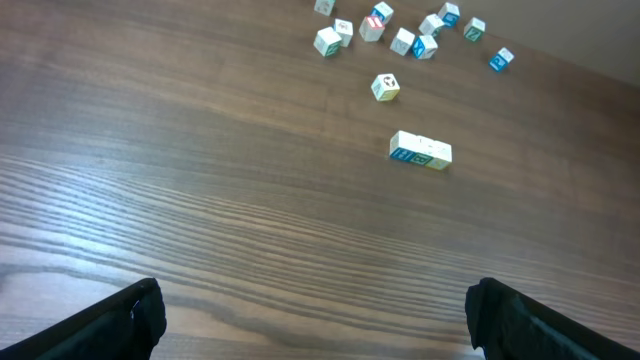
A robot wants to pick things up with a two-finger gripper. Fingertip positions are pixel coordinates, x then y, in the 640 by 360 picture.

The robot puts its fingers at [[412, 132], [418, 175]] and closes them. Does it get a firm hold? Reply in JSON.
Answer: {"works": true}

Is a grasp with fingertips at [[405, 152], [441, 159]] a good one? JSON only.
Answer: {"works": false, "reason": "too_narrow"}

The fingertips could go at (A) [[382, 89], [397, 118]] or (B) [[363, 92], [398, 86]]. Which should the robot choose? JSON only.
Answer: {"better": "B", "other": "finger_hits_object"}

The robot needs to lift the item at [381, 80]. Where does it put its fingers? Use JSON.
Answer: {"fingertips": [[378, 72], [395, 110]]}

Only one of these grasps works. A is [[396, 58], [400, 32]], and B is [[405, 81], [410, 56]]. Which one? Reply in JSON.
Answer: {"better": "A", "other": "finger_hits_object"}

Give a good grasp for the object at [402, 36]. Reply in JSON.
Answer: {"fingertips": [[387, 40], [410, 52]]}

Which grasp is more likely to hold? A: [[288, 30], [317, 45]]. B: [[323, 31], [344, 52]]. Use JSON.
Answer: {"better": "B", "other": "finger_hits_object"}

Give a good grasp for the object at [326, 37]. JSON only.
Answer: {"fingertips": [[330, 21], [354, 51]]}

